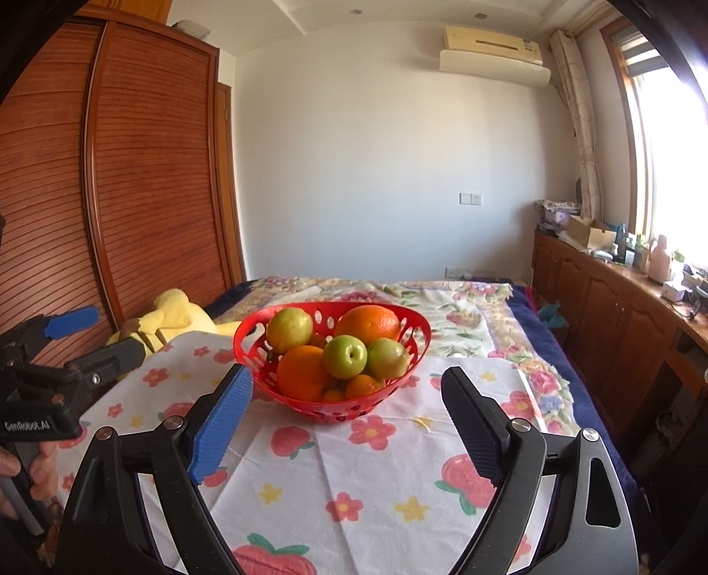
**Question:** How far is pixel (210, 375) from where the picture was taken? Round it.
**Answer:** 40cm

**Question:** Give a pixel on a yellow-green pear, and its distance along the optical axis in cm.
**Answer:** (290, 330), 36cm

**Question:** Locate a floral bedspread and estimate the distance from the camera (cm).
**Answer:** (465, 309), 113cm

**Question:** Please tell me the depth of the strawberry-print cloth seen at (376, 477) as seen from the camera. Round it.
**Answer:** 24cm

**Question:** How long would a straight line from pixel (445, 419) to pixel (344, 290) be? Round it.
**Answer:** 111cm

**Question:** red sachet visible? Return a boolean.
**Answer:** false

